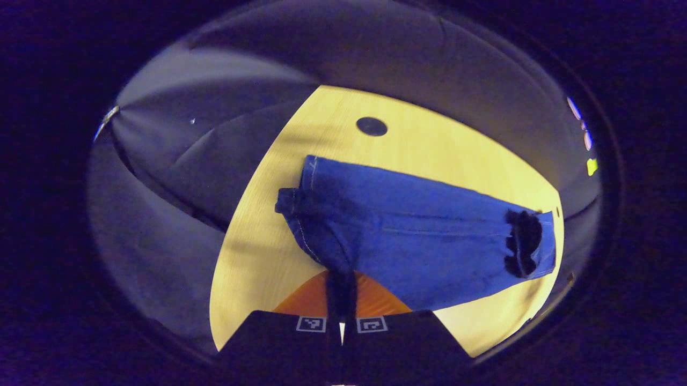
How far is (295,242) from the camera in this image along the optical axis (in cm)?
17.4

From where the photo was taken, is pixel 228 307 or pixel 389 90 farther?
pixel 389 90

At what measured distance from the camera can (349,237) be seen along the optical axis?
177 millimetres

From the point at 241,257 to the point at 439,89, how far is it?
0.41 m

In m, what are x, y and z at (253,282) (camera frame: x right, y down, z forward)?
(-0.101, 0.110, 0.151)

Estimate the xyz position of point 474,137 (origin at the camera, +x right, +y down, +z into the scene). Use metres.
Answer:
(0.288, -0.148, 0.274)

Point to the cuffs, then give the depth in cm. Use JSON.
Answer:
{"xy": [300, 214], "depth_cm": 18.6}

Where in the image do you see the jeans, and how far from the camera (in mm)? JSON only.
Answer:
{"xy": [418, 230], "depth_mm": 188}

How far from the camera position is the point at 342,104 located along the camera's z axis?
0.28 metres

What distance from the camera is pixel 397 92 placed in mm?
261

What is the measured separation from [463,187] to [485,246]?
0.12m

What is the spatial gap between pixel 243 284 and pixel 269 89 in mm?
396

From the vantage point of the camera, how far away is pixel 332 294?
0.10 meters

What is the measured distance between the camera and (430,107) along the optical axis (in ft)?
0.89

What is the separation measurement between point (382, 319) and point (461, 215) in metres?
0.21

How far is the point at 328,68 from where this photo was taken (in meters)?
0.23

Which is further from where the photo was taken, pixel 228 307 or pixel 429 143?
pixel 429 143

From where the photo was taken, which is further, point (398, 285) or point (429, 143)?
point (429, 143)

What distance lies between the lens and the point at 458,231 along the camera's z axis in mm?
189
